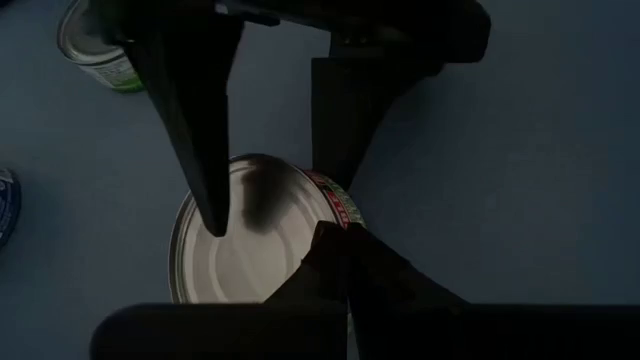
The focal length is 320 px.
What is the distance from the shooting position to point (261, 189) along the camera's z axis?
0.421ft

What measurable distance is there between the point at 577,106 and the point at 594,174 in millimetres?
38

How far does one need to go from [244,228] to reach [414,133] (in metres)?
0.106

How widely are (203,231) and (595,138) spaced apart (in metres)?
0.192

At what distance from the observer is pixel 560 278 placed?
0.141 meters

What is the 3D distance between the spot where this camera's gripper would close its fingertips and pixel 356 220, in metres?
0.011

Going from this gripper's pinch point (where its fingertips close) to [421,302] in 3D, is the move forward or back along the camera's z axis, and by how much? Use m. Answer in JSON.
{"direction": "back", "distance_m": 0.052}

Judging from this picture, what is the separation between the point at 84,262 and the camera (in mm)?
191

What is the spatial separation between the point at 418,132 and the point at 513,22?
92 mm

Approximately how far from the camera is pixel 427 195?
6.51 inches

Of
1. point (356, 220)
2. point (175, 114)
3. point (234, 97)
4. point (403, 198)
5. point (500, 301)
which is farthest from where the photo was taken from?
point (234, 97)

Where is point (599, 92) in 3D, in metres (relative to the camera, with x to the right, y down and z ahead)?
(0.144, -0.047, 0.166)

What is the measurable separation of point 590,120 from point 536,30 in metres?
0.063

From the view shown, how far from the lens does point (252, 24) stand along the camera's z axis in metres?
0.233

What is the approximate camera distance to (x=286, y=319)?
0.035 m

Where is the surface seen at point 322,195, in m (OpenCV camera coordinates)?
(0.000, 0.004, 0.114)

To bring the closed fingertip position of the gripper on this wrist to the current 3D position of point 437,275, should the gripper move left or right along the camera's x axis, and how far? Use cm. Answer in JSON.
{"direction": "right", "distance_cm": 4.4}

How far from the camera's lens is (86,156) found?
220 millimetres

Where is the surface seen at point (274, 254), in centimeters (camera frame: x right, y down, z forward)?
(-1.8, 2.7, 12.4)

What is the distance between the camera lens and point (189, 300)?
0.135 m

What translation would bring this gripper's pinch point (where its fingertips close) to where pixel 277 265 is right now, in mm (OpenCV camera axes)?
(-27, 12, 13)

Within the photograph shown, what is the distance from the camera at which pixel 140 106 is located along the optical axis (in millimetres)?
226

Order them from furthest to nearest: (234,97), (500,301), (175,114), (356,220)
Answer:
(234,97) > (500,301) > (356,220) > (175,114)

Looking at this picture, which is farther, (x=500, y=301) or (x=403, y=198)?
(x=403, y=198)

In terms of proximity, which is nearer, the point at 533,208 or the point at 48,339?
the point at 533,208

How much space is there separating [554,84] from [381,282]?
0.171 meters

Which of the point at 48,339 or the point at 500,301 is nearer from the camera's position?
the point at 500,301
